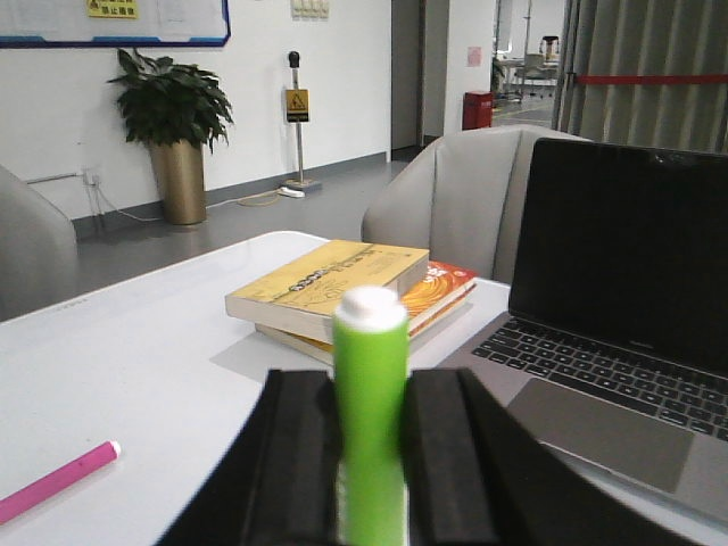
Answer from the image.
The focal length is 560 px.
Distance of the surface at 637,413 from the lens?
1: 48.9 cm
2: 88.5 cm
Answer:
1
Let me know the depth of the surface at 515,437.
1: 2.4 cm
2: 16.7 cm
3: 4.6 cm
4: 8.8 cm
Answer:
4
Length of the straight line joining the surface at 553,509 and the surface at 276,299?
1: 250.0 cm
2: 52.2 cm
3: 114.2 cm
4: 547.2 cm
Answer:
2
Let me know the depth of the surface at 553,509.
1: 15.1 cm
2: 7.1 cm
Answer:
2
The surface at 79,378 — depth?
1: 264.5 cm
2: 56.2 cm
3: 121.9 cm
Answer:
2
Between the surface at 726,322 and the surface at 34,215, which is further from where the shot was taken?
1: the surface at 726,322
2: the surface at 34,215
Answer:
2
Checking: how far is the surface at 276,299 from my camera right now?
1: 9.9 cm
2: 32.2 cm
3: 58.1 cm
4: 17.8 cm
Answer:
3
